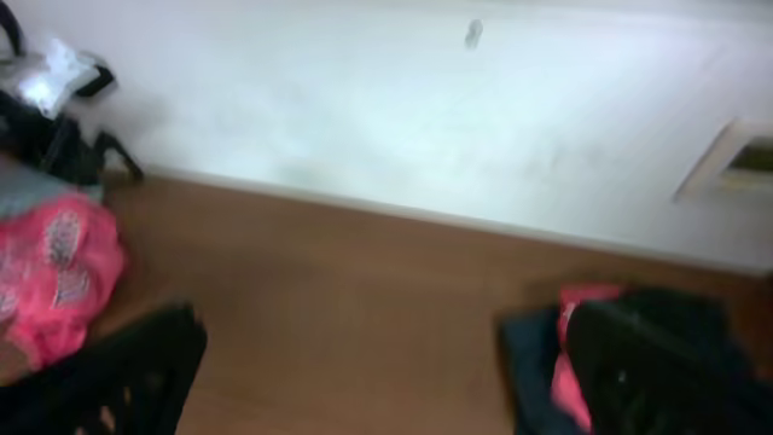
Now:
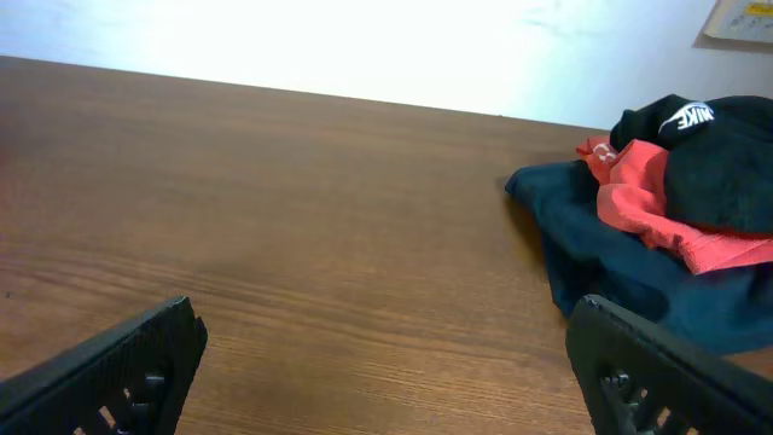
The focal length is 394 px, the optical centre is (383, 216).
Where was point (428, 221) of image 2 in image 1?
[434, 364]
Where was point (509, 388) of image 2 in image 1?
out of view
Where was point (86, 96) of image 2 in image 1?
[181, 216]
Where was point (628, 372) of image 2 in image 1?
on the gripper
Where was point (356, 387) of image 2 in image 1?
out of view
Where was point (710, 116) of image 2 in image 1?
hidden
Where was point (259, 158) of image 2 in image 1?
[313, 293]
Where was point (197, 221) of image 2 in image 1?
[275, 362]
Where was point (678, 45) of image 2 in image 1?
[659, 198]
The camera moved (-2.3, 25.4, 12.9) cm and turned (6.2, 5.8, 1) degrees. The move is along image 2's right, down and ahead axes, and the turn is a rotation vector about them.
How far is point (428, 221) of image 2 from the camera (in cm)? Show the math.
In image 1: (434, 364)
Lens distortion: small
Without the rotation = (434, 364) rotated by (-6.2, -5.8, -1) degrees = (398, 413)
Parallax in y = 413 - 221 = 192 px
Pixels from centre = 413 - 216 = 197 px
Depth = (focal length * move down - pixels from centre * move ahead) / parallax = (394 * 25.4 - 197 * 12.9) / 192 = (10007.6 - 2541.3) / 192 = 7466.3 / 192 = 38.9 cm
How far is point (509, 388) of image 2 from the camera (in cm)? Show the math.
In image 1: out of view, so can't triangulate
Estimated depth ≈ 25.8 cm
